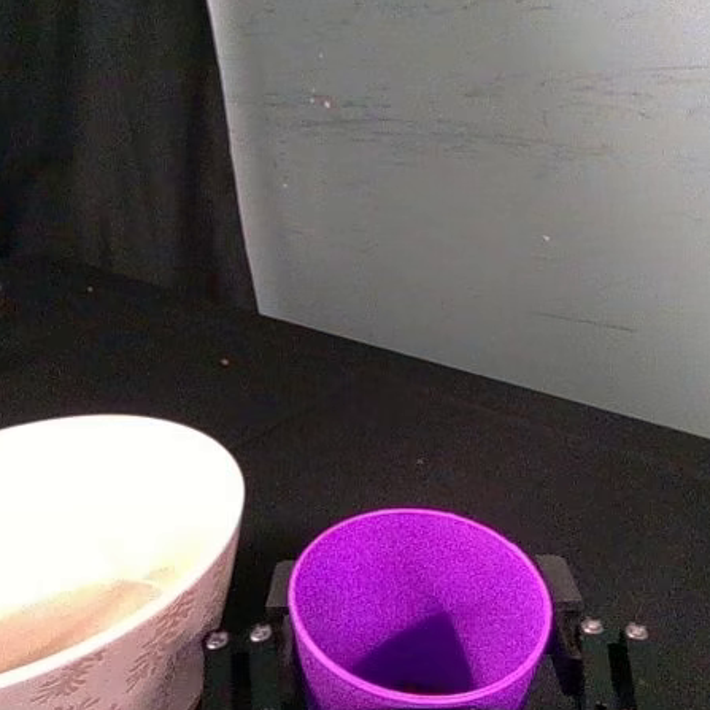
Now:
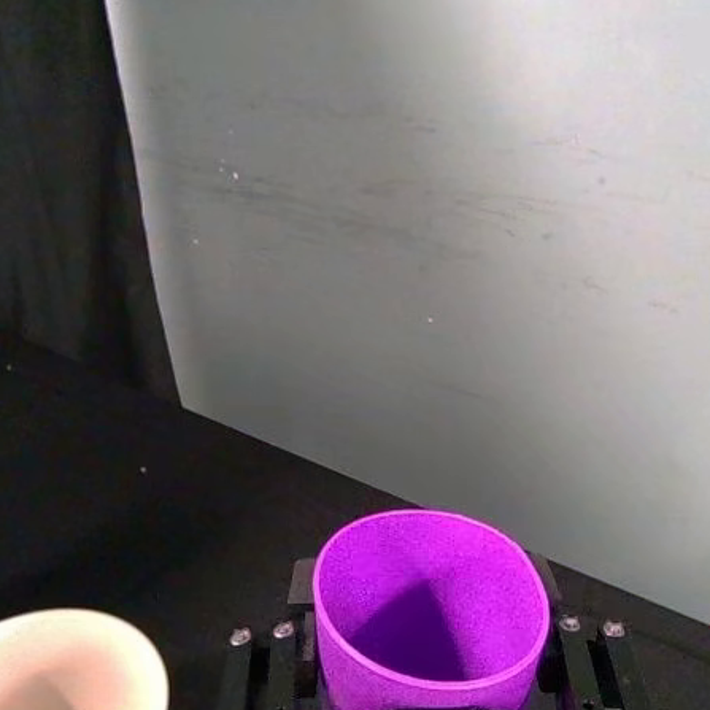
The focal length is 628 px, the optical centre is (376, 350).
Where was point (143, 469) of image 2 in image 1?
[224, 362]
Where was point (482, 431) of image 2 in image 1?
[611, 368]
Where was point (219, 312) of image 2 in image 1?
[310, 262]
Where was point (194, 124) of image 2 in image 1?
[283, 55]
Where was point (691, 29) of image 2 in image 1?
out of view
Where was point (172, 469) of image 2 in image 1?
[256, 362]
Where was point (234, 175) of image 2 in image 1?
[325, 104]
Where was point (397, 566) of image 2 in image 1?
moved
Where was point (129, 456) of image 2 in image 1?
[209, 352]
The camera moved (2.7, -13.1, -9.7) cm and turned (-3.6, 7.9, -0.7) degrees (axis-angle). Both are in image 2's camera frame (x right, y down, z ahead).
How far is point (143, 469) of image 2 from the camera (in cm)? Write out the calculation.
In image 1: (224, 362)
Lens distortion: small
Without the rotation = (224, 362) rotated by (3.6, -7.9, 0.7) degrees = (128, 320)
Parallax in y = 320 − 469 = -149 px
Pixels from centre = 320 − 350 = -30 px
Depth = (focal length × move down − pixels from centre × move ahead) ÷ parallax = (628 × (-13.1) − (-30) × (-9.7)) ÷ (-149) = (-8226.8 − 291) ÷ (-149) = -8517.8 ÷ (-149) = 57.2 cm
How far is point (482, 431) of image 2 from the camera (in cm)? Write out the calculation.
In image 1: (611, 368)
Lens distortion: small
Without the rotation = (611, 368) rotated by (3.6, -7.9, 0.7) degrees = (517, 331)
Parallax in y = 331 − 431 = -100 px
Pixels from centre = 331 − 350 = -19 px
Depth = (focal length × move down − pixels from centre × move ahead) ÷ parallax = (628 × (-13.1) − (-19) × (-9.7)) ÷ (-100) = (-8226.8 − 184.3) ÷ (-100) = -8411.1 ÷ (-100) = 84.1 cm
